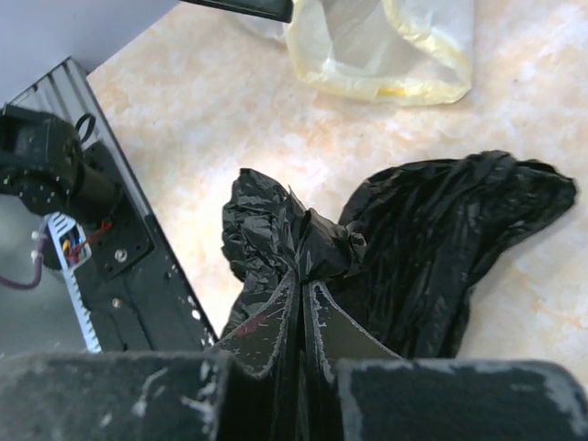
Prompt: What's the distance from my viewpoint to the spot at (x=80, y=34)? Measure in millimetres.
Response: about 639 mm

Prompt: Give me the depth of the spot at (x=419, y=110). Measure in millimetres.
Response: about 416 mm

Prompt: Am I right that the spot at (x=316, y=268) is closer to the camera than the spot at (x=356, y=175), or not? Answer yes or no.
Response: yes

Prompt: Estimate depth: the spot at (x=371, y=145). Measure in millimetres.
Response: about 420 mm

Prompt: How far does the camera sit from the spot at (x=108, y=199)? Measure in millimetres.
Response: about 476 mm

